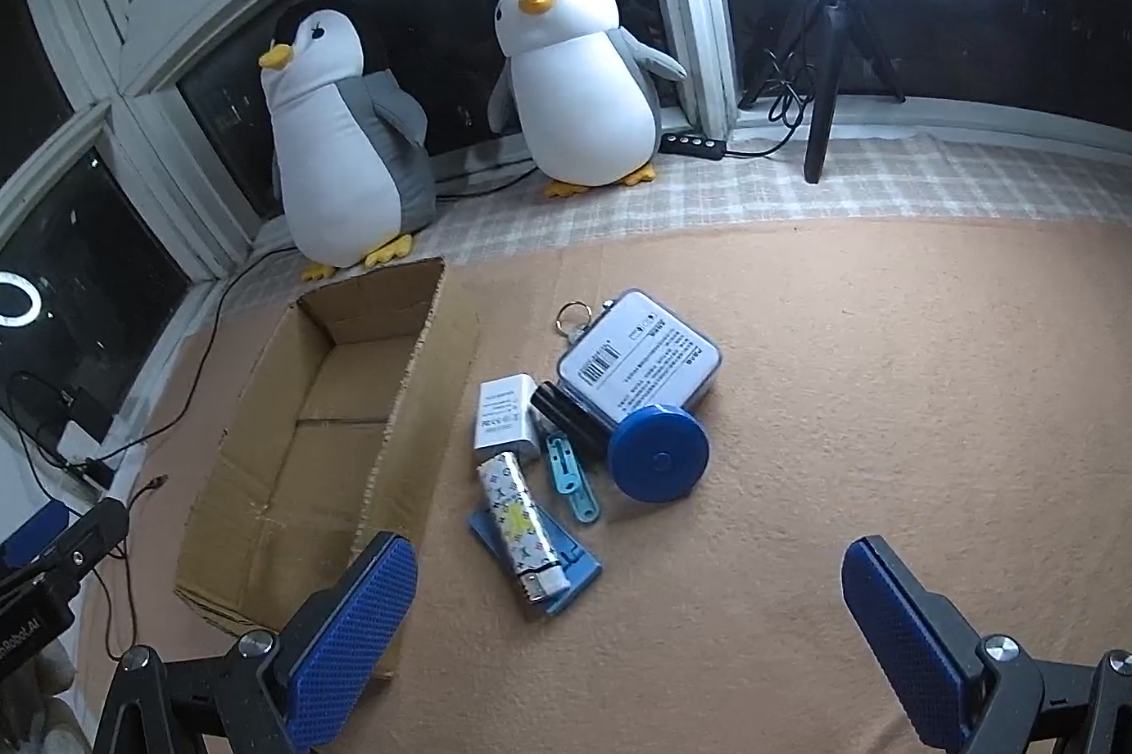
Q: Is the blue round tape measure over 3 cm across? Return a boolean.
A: true
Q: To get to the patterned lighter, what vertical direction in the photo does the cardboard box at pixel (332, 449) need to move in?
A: down
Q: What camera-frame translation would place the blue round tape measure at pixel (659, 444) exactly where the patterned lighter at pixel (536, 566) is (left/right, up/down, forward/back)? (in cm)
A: 6.0 cm to the left, then 6.0 cm down, then 0.7 cm back
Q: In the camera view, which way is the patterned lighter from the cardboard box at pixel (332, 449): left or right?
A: right
